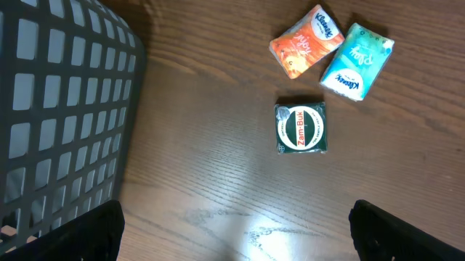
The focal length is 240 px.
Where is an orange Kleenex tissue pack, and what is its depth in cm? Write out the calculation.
Position in the image: (314, 37)
Edge pixels: (278, 61), (333, 22)
Span in the image = sqrt((333 - 278)**2 + (61 - 22)**2) = 67 px
Actual span ~ 7.5 cm
Distance from the camera = focal length * actual span / span in the image = 240 * 7.5 / 67 = 26.9 cm
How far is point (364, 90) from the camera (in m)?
0.271
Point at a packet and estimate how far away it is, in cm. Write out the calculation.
Position in the image: (354, 69)
Edge pixels: (338, 51), (378, 74)
Span in the image = sqrt((378 - 338)**2 + (74 - 51)**2) = 46 px
Actual span ~ 5.1 cm
Distance from the camera = focal length * actual span / span in the image = 240 * 5.1 / 46 = 26.6 cm
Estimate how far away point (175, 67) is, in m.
0.337
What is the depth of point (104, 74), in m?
0.243
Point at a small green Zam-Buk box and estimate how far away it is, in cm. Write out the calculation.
Position in the image: (301, 119)
Edge pixels: (276, 129), (325, 127)
Span in the image = sqrt((325 - 276)**2 + (129 - 127)**2) = 49 px
Actual span ~ 6.0 cm
Distance from the camera = focal length * actual span / span in the image = 240 * 6.0 / 49 = 29.4 cm
